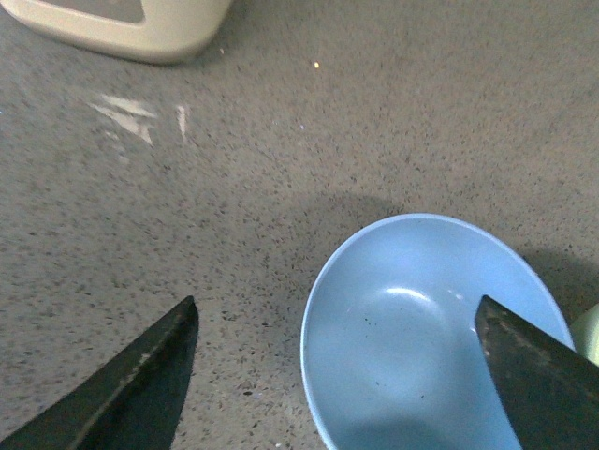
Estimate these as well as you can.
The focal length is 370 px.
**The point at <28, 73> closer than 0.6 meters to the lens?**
yep

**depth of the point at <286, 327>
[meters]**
Measured from the camera, the point at <286, 327> is 0.215 meters away.

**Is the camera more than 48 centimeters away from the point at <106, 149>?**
nope

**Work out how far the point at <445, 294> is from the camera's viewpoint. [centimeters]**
From the lens, the point at <445, 294> is about 22.3 centimeters away.

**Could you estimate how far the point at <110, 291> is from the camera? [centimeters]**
From where the picture was taken, the point at <110, 291> is about 20.6 centimeters away.

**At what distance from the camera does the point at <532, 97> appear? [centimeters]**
From the viewpoint of this photo, the point at <532, 97> is 33.5 centimeters away.

